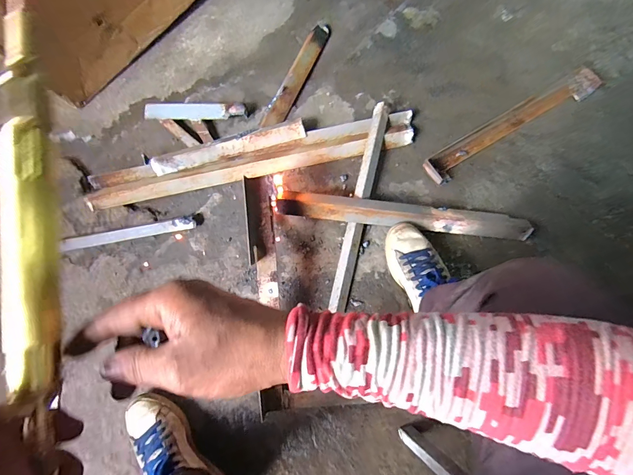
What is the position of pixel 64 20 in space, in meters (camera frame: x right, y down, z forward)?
(-0.575, -0.495, 0.780)

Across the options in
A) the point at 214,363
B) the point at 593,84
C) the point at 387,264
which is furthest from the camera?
the point at 593,84

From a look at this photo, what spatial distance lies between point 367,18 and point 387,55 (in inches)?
5.47

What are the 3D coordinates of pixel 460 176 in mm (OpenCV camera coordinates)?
(336, -143, 799)

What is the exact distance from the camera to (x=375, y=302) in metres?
0.737

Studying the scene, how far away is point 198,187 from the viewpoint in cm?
80.3

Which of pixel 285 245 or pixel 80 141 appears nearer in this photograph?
pixel 285 245

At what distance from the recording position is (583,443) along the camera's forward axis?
0.563ft

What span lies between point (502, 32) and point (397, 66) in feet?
0.964

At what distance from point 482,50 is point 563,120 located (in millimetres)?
272

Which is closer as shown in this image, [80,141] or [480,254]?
[480,254]

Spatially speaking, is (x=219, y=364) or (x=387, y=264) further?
(x=387, y=264)

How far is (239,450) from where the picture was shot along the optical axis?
67.8cm

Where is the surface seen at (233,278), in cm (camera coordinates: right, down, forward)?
(-18.7, 9.2, 76.5)

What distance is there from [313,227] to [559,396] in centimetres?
62.5

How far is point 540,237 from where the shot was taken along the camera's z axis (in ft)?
2.479

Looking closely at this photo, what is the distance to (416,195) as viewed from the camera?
2.587ft

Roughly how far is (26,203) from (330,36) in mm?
927

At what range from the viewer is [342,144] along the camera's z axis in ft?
2.662

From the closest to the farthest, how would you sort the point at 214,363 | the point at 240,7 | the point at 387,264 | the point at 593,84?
1. the point at 214,363
2. the point at 387,264
3. the point at 593,84
4. the point at 240,7

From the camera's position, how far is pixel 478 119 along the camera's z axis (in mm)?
852

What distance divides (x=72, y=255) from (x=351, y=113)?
29.31 inches

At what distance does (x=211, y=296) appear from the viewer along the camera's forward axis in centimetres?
21.4
